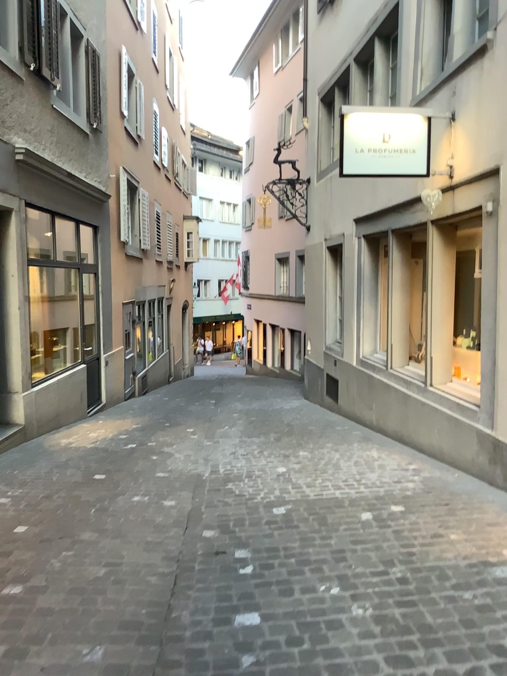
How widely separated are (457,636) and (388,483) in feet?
7.49

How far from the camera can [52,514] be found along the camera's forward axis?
3789 mm

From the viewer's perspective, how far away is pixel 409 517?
3.72 metres

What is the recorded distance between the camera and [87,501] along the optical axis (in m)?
4.09

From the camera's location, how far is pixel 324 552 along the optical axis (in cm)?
320

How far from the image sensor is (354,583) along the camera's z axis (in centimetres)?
280

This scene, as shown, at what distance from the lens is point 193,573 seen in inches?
117

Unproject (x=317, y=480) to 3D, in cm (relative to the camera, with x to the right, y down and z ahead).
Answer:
(54, 126, 468)

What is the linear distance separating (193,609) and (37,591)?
771mm

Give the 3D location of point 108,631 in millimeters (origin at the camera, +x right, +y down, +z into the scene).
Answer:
(-614, 1280, 2381)

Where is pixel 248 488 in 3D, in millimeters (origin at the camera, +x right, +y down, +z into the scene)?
(-34, 1272, 4504)

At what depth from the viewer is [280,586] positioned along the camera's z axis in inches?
110

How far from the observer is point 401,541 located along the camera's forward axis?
3316 mm

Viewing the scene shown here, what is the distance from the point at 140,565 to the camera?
10.00 ft

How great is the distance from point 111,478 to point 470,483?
2959mm
